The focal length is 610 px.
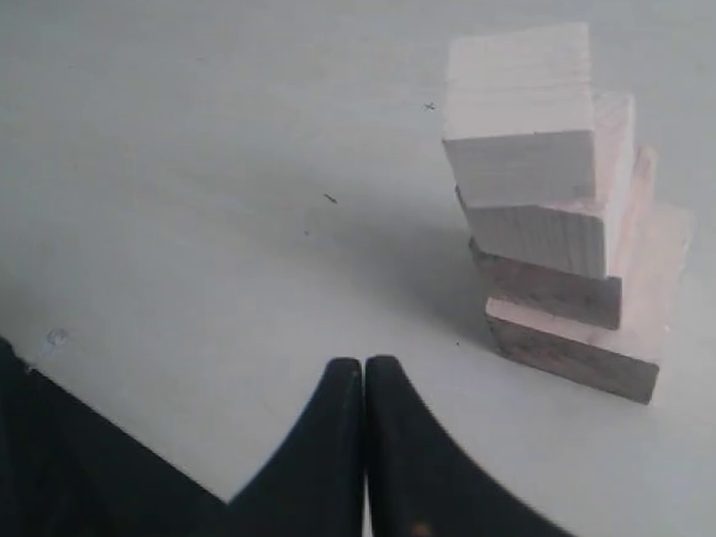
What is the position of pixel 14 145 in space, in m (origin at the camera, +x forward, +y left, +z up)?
(0.626, 0.355, 0.128)

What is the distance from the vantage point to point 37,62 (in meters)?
0.674

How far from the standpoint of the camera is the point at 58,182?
22.77 inches

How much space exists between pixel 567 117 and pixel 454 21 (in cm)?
37.3

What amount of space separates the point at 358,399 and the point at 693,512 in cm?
28.5

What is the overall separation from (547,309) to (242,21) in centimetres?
44.4

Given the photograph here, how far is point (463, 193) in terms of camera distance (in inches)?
7.86

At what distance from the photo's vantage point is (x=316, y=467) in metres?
0.081

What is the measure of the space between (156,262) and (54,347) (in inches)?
4.12

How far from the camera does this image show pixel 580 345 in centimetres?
28.5

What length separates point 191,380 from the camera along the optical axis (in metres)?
0.440

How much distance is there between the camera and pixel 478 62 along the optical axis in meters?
0.177

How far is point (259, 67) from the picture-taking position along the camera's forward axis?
55.1cm

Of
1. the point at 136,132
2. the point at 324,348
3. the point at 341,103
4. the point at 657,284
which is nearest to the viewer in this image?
the point at 657,284

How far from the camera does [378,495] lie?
0.309 feet

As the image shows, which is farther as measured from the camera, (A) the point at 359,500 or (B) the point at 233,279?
(B) the point at 233,279

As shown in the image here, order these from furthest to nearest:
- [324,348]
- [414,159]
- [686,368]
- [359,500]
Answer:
[414,159] → [324,348] → [686,368] → [359,500]

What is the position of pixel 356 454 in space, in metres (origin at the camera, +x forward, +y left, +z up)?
(0.091, 0.000, -0.027)

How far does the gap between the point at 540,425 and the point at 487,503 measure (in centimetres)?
29.9

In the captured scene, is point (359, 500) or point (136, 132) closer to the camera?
point (359, 500)

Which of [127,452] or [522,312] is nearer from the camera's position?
[522,312]

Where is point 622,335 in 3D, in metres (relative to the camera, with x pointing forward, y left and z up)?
(0.277, -0.118, -0.030)

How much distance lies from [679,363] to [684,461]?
0.166 feet
